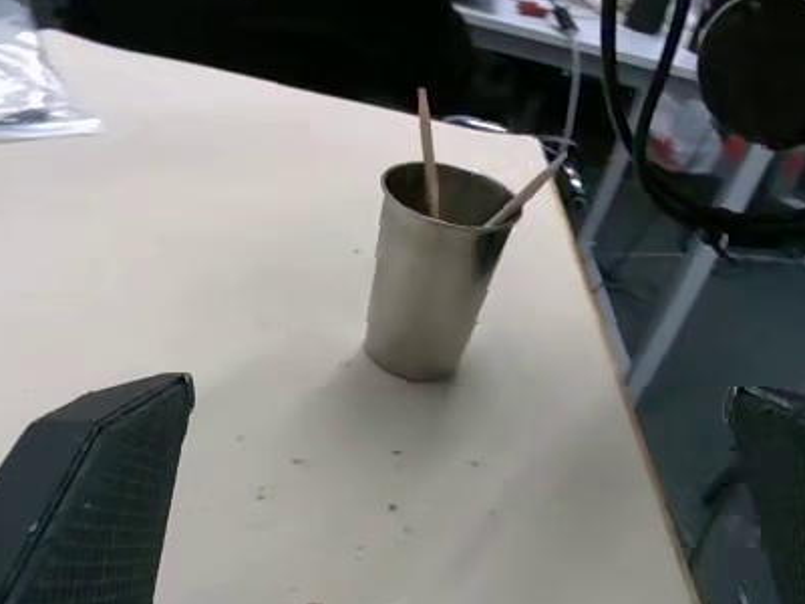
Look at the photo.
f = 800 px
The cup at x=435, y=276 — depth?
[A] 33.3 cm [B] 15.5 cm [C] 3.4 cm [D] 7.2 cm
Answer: [A]
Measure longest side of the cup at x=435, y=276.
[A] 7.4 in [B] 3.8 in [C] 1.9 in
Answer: [B]
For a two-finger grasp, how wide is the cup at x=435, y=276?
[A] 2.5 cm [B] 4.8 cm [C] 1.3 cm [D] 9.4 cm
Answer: [B]
